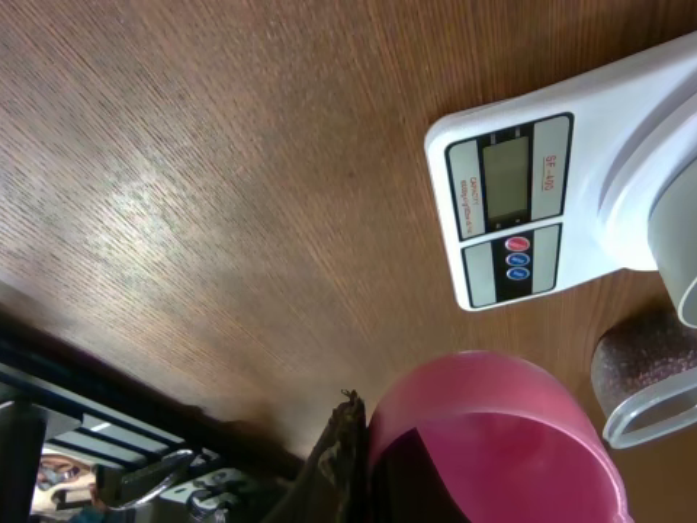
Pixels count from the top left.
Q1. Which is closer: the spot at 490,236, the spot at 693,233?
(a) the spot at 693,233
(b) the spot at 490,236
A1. (a)

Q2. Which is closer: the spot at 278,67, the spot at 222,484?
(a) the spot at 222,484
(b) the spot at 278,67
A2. (b)

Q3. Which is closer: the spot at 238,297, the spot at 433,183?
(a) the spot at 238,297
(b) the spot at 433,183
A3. (b)

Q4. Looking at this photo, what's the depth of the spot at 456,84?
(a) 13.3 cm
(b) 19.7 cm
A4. (b)

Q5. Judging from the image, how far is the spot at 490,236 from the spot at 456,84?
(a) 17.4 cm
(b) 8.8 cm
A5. (b)

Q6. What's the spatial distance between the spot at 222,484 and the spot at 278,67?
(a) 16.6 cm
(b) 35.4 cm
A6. (b)

